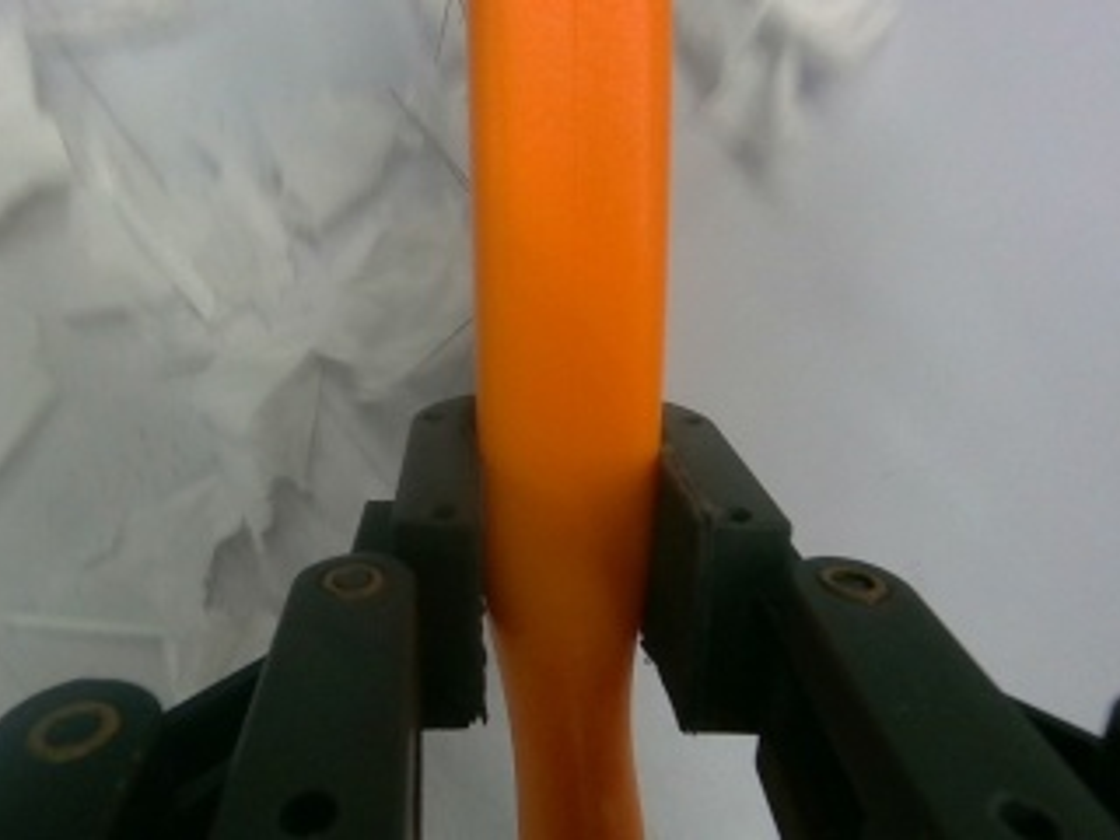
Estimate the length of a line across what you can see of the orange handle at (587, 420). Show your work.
Physical span: about 2.1 cm
Opposite edges: (477, 420), (659, 420)
Span in pixels = 659 - 477 = 182 px
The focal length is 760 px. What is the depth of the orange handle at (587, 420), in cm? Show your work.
Depth = focal length * physical span / span in pixels = 760 * 2.1 / 182 = 8.8 cm
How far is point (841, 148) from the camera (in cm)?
18.6
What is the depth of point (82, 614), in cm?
16.8
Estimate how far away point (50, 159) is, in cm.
17.1
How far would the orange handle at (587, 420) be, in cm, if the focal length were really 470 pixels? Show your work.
Depth = focal length * physical span / span in pixels = 470 * 2.1 / 182 = 5.4 cm
